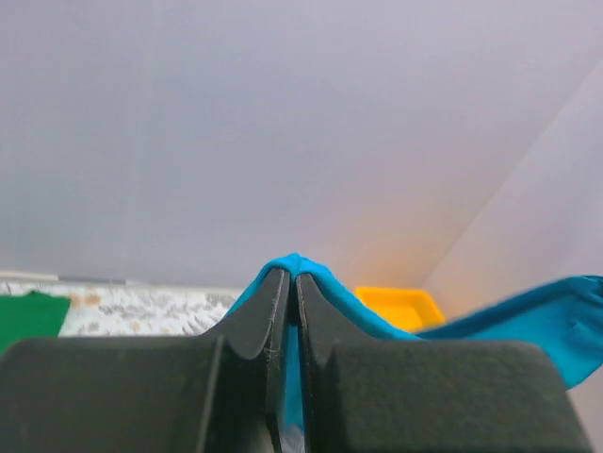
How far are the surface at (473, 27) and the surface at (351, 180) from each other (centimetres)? 34.6
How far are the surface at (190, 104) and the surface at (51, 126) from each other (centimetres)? 21.7
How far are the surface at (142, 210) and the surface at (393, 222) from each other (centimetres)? 56.6
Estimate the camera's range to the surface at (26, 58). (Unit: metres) 0.506
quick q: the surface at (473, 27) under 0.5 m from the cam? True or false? false
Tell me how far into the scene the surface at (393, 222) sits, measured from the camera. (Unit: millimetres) 899
